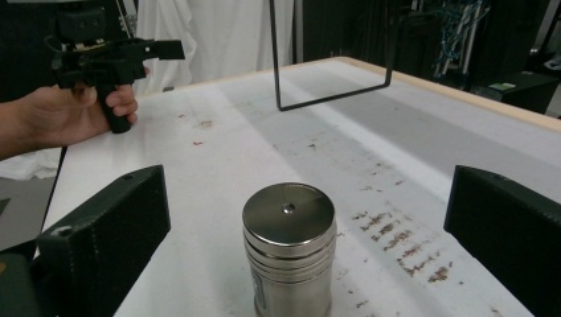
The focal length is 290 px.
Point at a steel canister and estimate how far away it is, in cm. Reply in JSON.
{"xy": [289, 247], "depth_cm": 10.8}
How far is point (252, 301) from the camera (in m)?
0.17
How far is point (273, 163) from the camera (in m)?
0.30
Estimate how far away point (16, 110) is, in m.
0.33
